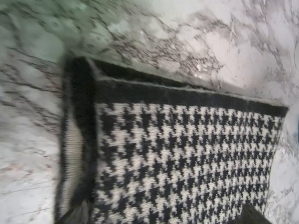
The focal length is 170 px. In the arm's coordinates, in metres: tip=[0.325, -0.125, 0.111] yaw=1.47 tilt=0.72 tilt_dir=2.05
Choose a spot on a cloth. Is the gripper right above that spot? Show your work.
Cloth: pixel (176, 158)
Where the gripper would land: (115, 171)
Offset right in the picture: about 0.071 m
Offset up in the picture: about -0.004 m
Picture right, in the arm's axes = (cos(yaw), sin(yaw)) = (cos(1.47), sin(1.47)) = (0.101, 0.995)
Picture up, in the arm's axes = (-sin(yaw), cos(yaw)) = (-0.995, 0.101)
Move = offset right * picture right + offset up * picture up = 0.071 * (0.101, 0.995) + (-0.004) * (-0.995, 0.101) = (0.011, 0.070) m
Goal = tip + move = (0.325, -0.125) + (0.011, 0.070) = (0.336, -0.055) m
Length of the move = sqrt(0.011^2 + 0.070^2) = 0.071 m
Lined up (within 0.02 m)? 0.071 >= 0.02, so no
